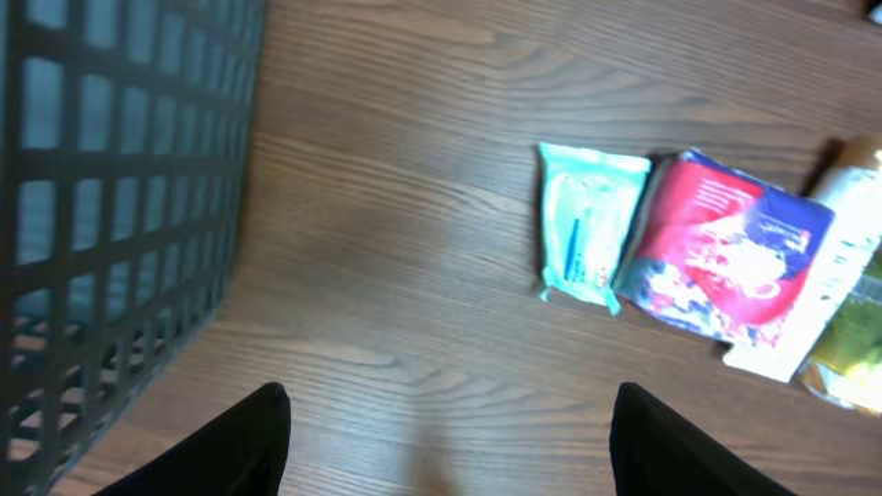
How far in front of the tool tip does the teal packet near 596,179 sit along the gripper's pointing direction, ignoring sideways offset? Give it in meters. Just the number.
0.269
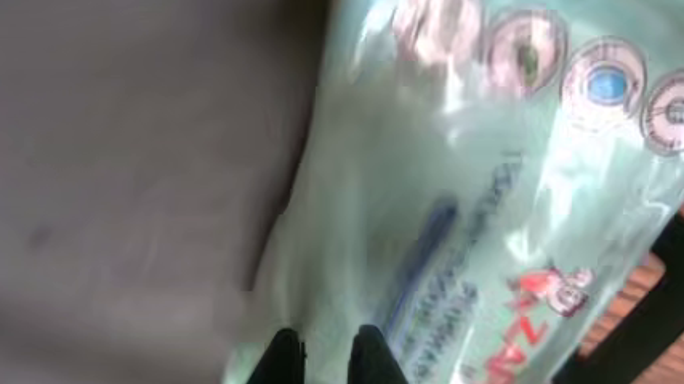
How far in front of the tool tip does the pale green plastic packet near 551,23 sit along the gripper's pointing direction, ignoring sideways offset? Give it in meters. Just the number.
0.065
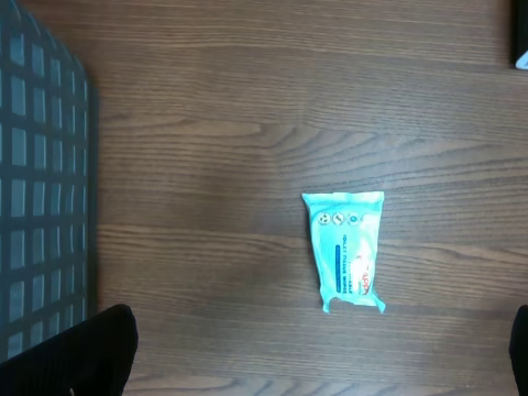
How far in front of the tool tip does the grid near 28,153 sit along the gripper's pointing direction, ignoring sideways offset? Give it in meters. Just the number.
0.179
